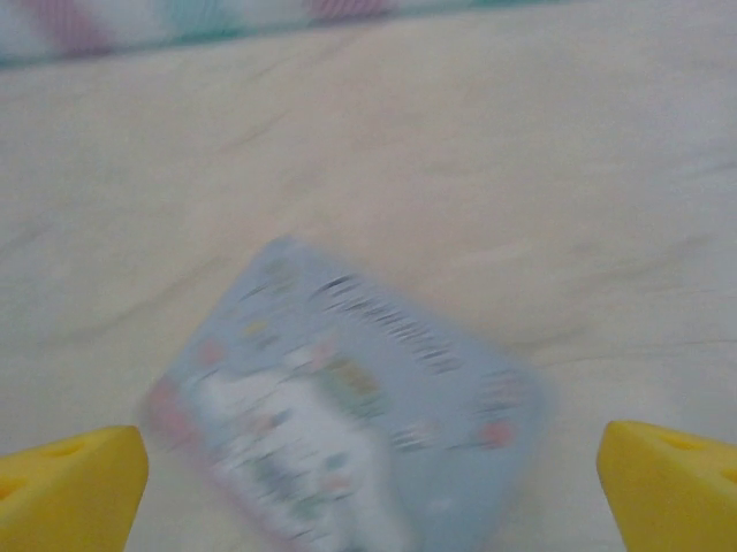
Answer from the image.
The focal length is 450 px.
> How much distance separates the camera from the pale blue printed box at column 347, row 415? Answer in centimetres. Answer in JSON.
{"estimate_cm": 21.3}
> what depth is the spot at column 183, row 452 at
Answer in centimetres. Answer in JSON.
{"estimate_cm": 22.4}
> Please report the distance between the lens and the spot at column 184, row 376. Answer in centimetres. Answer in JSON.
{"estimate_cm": 24.2}
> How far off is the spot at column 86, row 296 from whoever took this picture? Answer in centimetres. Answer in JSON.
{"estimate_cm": 37.9}
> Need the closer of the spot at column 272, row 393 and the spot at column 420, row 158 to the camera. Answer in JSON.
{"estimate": "spot at column 272, row 393"}
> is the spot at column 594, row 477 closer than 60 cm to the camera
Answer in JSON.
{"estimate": true}
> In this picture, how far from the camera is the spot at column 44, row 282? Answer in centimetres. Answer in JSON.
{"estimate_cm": 39.7}
